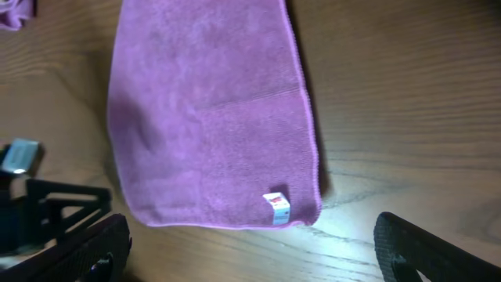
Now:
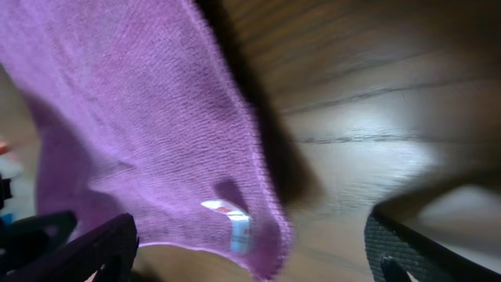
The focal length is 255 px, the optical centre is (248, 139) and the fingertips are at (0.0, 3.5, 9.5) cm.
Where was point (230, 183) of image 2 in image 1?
[286, 184]
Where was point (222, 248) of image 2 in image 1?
[264, 225]
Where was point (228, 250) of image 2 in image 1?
[270, 224]
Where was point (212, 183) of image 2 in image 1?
[270, 185]
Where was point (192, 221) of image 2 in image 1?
[237, 211]
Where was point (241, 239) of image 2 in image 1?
[283, 217]
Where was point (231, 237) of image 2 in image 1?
[274, 217]
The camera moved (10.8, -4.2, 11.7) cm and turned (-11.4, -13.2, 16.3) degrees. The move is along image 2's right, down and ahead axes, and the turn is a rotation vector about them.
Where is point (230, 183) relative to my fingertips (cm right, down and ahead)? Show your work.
In image 1: (286, 184)
Lens distortion: small
Corrected for the turn = (286, 184) rotated by (11.4, 13.2, -16.3) degrees = (353, 113)
Disparity in x = 353 - 230 = 123 px
Pixels from centre = 353 - 248 = 105 px
Depth = (focal length * move right - pixels from centre * move ahead) / disparity = (255 * 10.8 - 105 * 11.7) / 123 = (2754 - 1228.5) / 123 = 1525.5 / 123 = 12.4 cm
Right of the camera = (x - centre x) * depth / focal length = (230 - 248) * 12.4 / 255 = -0.9 cm
Down from the camera = (y - centre y) * depth / focal length = (183 - 139) * 12.4 / 255 = 2.1 cm
From the fingertips = (right, down, depth) - fingertips = (-0.9, 2.1, 12.4) - (0.0, 3.5, 9.5) = (-0.9, -1.4, 2.9) cm
Between the fingers? no
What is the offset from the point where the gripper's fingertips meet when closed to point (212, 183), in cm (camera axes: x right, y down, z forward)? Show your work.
In image 1: (270, 185)
Lens distortion: small
Corrected for the turn = (270, 185) rotated by (11.4, 13.2, -16.3) degrees = (336, 118)
Disparity in x = 336 - 212 = 124 px
Pixels from centre = 336 - 248 = 88 px
Depth = (focal length * move right - pixels from centre * move ahead) / disparity = (255 * 10.8 - 88 * 11.7) / 124 = (2754 - 1029.6) / 124 = 1724.4 / 124 = 13.9 cm
Right of the camera = (x - centre x) * depth / focal length = (212 - 248) * 13.9 / 255 = -2.0 cm
Down from the camera = (y - centre y) * depth / focal length = (183 - 139) * 13.9 / 255 = 2.4 cm
From the fingertips = (right, down, depth) - fingertips = (-2.0, 2.4, 13.9) - (0.0, 3.5, 9.5) = (-2.0, -1.1, 4.4) cm
Between the fingers? no
